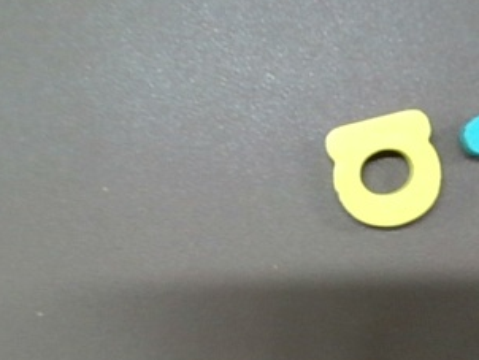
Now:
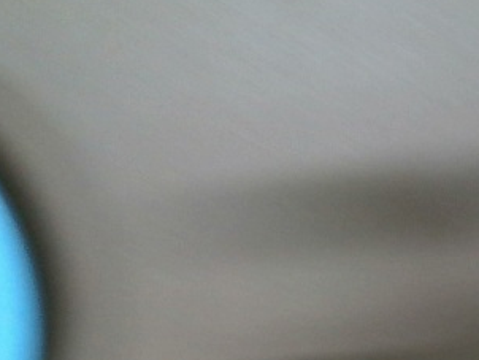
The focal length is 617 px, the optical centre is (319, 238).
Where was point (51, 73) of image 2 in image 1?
out of view
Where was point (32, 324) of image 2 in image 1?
out of view
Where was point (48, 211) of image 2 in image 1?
out of view
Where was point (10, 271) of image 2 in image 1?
out of view
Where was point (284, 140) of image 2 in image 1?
out of view
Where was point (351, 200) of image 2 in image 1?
out of view
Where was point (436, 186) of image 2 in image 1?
out of view
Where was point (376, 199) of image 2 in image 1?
out of view
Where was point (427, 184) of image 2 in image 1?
out of view
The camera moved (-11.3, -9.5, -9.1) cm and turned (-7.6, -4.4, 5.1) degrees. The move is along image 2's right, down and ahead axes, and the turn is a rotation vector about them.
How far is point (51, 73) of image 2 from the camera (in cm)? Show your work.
In image 1: out of view, so can't triangulate
Depth ≈ 23.1 cm
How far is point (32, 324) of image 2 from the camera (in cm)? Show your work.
In image 1: out of view, so can't triangulate
Depth ≈ 24.0 cm
